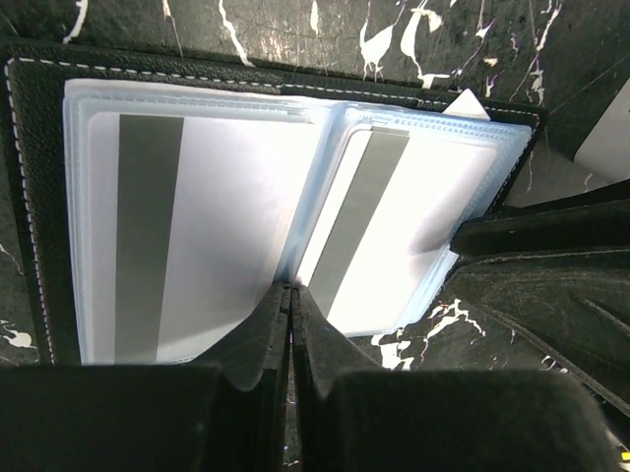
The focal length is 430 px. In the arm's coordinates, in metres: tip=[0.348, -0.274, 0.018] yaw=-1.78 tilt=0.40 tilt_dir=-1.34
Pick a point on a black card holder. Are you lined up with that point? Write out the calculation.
Black card holder: at (34, 66)
Going straight down, the gripper lands at: (283, 280)
Gap right in the image ≈ -0.051 m
Gap up in the image ≈ 0.083 m
Image right, in the arm's axes = (cos(yaw), sin(yaw)) = (cos(-1.78), sin(-1.78)) = (-0.208, -0.978)
Image up, in the arm's axes = (-sin(yaw), cos(yaw)) = (0.978, -0.208)
Move = gap right × image right + gap up × image up = -0.051 × (-0.208, -0.978) + 0.083 × (0.978, -0.208) = (0.092, 0.033) m
New position = tip + move = (0.348, -0.274) + (0.092, 0.033) = (0.440, -0.241) m
Length of the move = √(0.092² + 0.033²) = 0.098 m
Lined up (within 0.02 m)? 0.098 ≥ 0.02, so no
